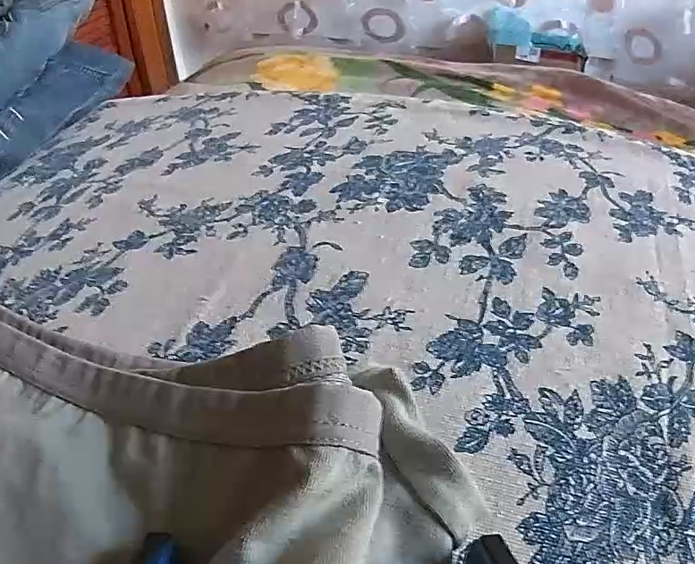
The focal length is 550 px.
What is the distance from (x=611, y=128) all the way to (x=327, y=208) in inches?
39.39

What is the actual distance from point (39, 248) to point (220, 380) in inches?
6.56

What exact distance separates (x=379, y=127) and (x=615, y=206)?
14.3cm

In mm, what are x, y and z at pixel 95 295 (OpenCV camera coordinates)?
(-102, 2, 214)

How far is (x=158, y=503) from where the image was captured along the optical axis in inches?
4.88

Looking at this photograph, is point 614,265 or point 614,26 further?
point 614,26

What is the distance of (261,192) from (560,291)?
0.145 metres

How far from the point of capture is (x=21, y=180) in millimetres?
318

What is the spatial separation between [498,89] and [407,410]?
115.8 centimetres

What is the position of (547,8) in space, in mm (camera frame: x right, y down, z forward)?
(678, -977, 1687)

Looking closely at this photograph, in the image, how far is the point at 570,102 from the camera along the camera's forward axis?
3.652 ft

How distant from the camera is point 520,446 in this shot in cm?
14.6

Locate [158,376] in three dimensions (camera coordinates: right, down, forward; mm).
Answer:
(-52, 25, 147)

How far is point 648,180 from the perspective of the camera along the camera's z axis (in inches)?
10.70

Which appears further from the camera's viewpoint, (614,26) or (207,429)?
(614,26)

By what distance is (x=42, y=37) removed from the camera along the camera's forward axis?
1.030ft

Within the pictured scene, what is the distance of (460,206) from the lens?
24.6 cm

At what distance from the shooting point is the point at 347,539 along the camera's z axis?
10.3cm

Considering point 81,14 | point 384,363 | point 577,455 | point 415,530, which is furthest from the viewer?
point 81,14

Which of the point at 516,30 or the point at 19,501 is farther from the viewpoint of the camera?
the point at 516,30

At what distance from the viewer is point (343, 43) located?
6.618 feet

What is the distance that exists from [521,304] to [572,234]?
0.186 ft

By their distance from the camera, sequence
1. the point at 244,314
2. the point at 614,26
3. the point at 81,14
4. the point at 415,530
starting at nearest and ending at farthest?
the point at 415,530
the point at 244,314
the point at 81,14
the point at 614,26
